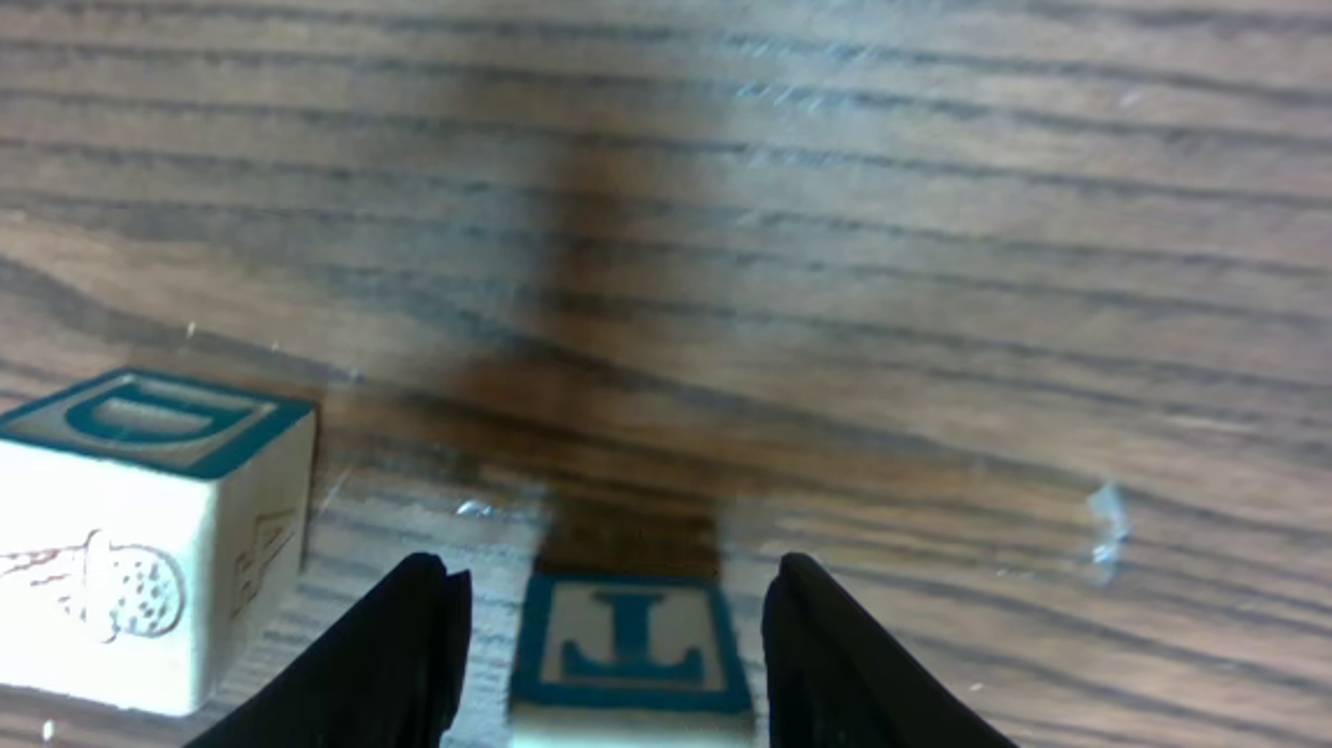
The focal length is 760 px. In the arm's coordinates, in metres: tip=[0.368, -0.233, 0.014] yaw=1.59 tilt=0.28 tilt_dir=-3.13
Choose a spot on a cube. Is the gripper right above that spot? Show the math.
Cube: pixel (131, 484)
Where the gripper would land: (584, 532)
Offset right in the picture ≈ -0.050 m
Offset up in the picture ≈ 0.019 m
Picture right, in the arm's axes = (cos(yaw), sin(yaw)) = (cos(1.59), sin(1.59)) = (-0.019, 1.000)
Picture up, in the arm's axes = (-sin(yaw), cos(yaw)) = (-1.000, -0.019)
Move = offset right × picture right + offset up × picture up = -0.050 × (-0.019, 1.000) + 0.019 × (-1.000, -0.019) = (-0.018, -0.050) m
Goal = tip + move = (0.368, -0.233) + (-0.018, -0.050) = (0.350, -0.283) m
Distance to move = √((-0.018)² + (-0.050)²) = 0.053 m
Lined up (within 0.02 m)? 0.053 ≥ 0.02, so no
